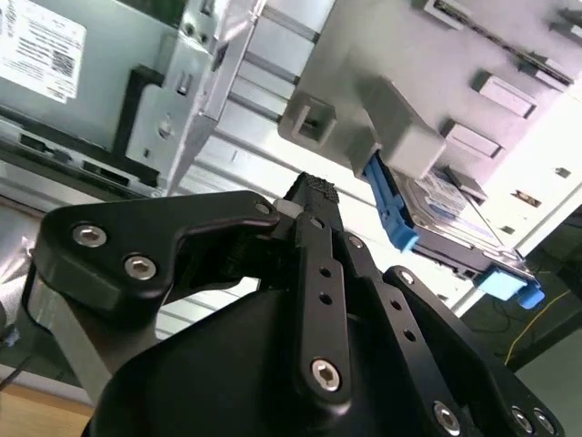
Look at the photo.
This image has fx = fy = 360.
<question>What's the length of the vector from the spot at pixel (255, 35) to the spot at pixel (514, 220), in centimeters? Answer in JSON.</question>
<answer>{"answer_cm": 34.0}</answer>
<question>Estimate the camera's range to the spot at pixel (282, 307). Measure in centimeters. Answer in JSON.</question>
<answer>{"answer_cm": 8.5}</answer>
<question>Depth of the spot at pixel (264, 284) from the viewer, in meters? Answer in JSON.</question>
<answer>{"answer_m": 0.113}</answer>
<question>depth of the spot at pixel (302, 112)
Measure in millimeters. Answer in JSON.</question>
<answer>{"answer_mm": 304}</answer>
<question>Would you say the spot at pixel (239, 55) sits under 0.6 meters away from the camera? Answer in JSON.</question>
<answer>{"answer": true}</answer>
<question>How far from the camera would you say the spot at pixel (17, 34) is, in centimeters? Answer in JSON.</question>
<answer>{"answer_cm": 17.4}</answer>
